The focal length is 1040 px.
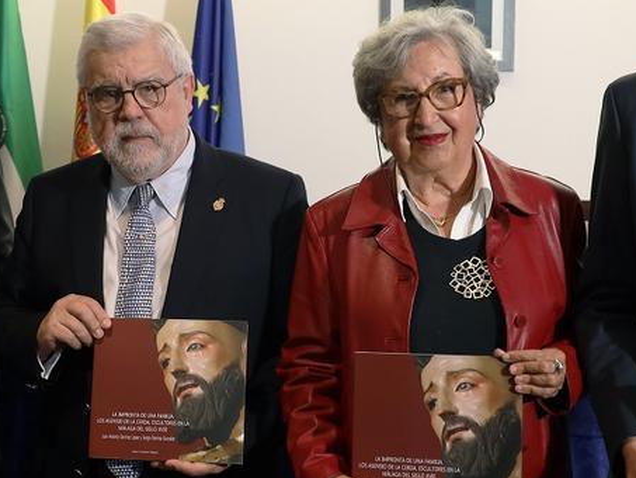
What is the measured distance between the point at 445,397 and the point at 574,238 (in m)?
0.36

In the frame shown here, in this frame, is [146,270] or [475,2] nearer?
[146,270]

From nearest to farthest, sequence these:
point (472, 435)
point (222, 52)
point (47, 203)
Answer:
point (472, 435) < point (47, 203) < point (222, 52)

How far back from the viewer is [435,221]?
1.56m

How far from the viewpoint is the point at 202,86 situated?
13.4ft

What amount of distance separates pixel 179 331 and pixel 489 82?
0.60 metres

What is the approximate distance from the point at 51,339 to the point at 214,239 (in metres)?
0.30

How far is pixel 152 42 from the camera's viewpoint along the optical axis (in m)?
1.61

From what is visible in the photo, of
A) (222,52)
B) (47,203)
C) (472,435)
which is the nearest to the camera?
(472,435)

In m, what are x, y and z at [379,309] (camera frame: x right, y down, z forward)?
(0.09, 0.10, 1.51)

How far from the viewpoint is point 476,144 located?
5.36 feet

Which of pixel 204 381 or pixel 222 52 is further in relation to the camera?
pixel 222 52

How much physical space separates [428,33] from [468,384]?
0.51 m

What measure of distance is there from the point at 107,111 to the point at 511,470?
804 millimetres

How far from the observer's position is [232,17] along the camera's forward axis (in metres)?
4.27

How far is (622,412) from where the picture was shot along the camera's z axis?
1425mm

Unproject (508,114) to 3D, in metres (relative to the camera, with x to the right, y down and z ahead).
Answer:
(0.76, -0.50, 4.29)

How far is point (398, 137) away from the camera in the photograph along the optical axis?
1566 mm

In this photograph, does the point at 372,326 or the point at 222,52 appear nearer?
the point at 372,326

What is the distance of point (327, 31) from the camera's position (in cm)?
433

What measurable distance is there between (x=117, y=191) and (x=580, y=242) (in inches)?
29.1

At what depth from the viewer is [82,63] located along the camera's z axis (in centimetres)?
164

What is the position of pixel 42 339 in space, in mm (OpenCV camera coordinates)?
(-430, 157, 1588)
